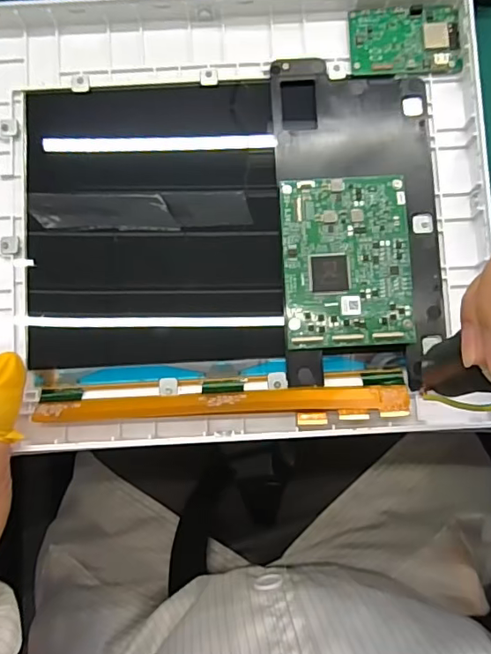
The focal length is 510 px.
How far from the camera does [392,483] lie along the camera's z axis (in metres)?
0.45

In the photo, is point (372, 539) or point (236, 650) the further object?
point (372, 539)

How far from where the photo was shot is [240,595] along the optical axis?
319 mm

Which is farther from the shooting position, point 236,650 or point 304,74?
point 304,74

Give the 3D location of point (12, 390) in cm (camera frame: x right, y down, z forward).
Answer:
(-11.7, 3.3, 26.2)

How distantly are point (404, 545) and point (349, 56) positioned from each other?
0.36 meters

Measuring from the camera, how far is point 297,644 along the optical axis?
0.869 ft

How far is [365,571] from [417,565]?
0.04 meters

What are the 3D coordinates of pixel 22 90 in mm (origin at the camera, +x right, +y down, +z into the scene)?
(-130, -137, 314)

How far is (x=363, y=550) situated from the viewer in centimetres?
41.4

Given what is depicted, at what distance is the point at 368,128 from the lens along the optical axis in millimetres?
302

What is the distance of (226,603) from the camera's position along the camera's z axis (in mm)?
316

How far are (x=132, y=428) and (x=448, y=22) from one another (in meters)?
0.30

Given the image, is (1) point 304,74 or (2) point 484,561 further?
(2) point 484,561

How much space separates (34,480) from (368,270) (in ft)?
2.05

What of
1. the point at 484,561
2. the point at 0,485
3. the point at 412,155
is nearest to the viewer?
the point at 0,485

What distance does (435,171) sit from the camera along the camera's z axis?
0.973 feet

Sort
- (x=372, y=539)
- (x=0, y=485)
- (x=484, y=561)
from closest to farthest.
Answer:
1. (x=0, y=485)
2. (x=372, y=539)
3. (x=484, y=561)

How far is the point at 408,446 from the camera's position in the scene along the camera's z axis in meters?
0.47

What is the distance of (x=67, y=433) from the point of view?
0.28 meters

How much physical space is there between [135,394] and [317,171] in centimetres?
16.3

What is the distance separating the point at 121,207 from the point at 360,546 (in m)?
0.86

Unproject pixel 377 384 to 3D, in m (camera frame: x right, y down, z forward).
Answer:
(0.072, 0.032, 0.277)
